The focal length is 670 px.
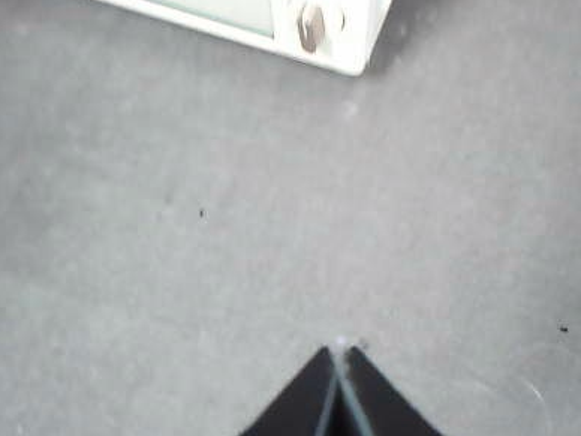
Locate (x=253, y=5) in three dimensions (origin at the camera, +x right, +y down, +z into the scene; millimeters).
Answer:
(-24, -139, 448)

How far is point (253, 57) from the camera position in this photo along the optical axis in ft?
1.672

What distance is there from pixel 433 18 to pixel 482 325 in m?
0.244

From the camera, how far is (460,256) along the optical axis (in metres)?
0.442

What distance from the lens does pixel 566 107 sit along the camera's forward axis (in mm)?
485

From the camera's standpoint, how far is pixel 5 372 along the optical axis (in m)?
0.422

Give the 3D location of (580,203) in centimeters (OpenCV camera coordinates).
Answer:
(20.0, -1.0, 45.4)

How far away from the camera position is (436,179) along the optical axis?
46.6cm

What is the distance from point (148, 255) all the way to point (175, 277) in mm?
24

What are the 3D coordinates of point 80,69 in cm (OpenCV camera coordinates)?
(-15.2, -10.8, 50.9)

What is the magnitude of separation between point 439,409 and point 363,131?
0.200 m

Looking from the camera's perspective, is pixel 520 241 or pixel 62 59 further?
pixel 62 59

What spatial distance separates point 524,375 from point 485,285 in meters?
0.062

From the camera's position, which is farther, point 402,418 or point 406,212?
point 406,212

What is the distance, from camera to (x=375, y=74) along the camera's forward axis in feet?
1.646

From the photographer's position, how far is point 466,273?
0.437m

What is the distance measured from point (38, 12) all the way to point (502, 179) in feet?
1.203

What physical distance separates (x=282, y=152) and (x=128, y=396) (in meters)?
0.190

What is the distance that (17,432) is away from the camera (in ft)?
1.336

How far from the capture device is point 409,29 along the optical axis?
0.517 metres

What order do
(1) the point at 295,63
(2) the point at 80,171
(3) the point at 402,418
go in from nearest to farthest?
1. (3) the point at 402,418
2. (2) the point at 80,171
3. (1) the point at 295,63

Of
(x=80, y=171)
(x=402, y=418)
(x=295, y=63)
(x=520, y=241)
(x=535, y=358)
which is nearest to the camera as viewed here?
(x=402, y=418)

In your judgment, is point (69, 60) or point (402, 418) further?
point (69, 60)
